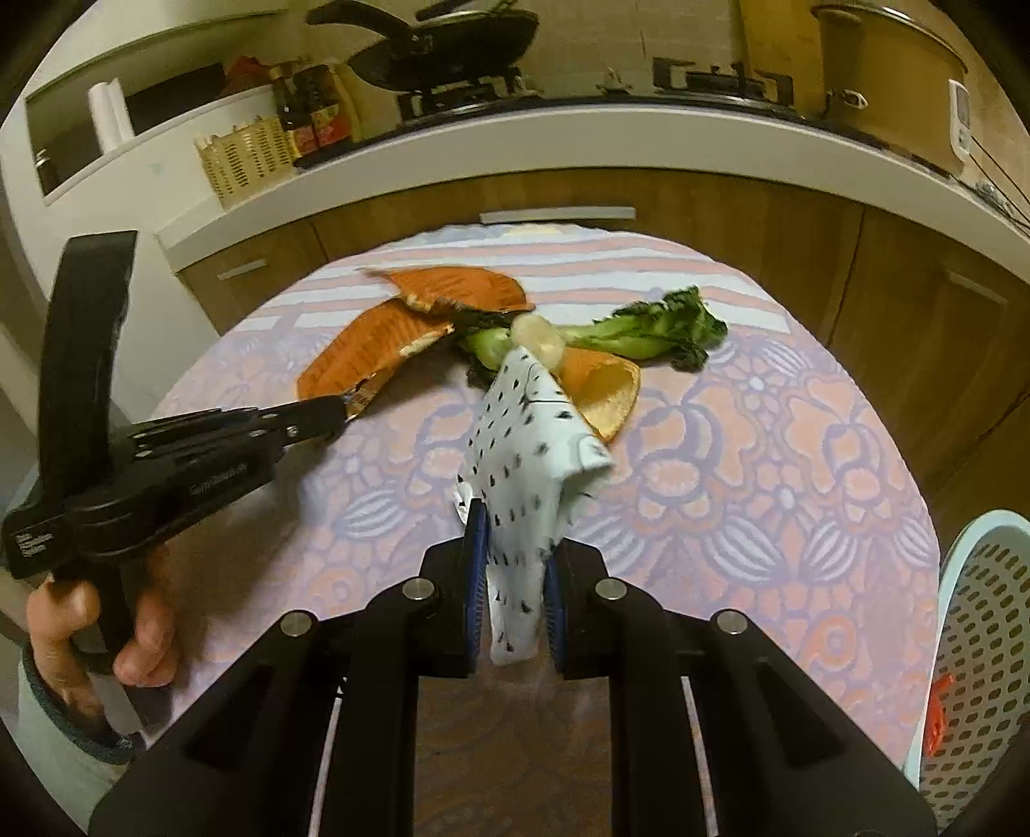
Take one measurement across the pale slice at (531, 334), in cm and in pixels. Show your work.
True size: about 2.3 cm
Edges: (512, 323), (564, 354)
Size in pixels = sqrt((564 - 512)^2 + (354 - 323)^2) = 61 px
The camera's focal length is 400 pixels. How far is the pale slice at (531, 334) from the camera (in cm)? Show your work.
Depth = focal length * true size / size in pixels = 400 * 2.3 / 61 = 15.1 cm
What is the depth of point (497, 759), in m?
0.094
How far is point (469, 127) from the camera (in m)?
0.268
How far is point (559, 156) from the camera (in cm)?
27.4
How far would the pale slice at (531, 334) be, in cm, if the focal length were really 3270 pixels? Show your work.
Depth = focal length * true size / size in pixels = 3270 * 2.3 / 61 = 123.3 cm
